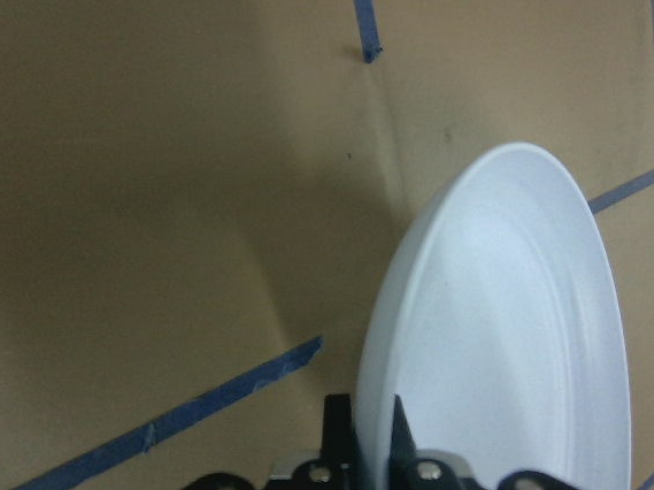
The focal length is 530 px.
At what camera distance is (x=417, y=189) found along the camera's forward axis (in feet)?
0.87

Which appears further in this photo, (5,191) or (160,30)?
(160,30)

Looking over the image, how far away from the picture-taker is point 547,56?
0.31 metres

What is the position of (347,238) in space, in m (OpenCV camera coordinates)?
(0.010, -0.003, 0.246)

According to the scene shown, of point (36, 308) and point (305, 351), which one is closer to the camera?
point (36, 308)

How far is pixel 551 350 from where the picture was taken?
10.17 inches

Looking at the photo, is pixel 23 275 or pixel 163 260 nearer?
pixel 23 275

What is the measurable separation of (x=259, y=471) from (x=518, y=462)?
118mm

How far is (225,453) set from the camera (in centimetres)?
22.5

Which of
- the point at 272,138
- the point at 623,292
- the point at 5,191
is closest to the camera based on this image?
the point at 5,191

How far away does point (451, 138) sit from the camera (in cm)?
27.5

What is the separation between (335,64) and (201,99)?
0.06 m

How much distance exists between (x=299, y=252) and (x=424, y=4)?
0.442 feet

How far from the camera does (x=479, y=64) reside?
0.919 ft

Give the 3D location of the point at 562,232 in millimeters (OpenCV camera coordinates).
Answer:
(107, -6, 244)

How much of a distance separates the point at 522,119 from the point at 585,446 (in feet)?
0.58

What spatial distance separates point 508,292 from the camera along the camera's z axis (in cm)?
23.7

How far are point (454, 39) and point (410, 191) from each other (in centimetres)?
8.0

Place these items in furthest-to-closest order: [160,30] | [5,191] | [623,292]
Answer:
[623,292], [160,30], [5,191]

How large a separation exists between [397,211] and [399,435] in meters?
0.14

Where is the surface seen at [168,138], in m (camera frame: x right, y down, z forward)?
(-0.059, -0.040, 0.197)

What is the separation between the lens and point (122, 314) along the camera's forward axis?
0.20 m

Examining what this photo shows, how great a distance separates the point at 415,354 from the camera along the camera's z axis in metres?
0.20
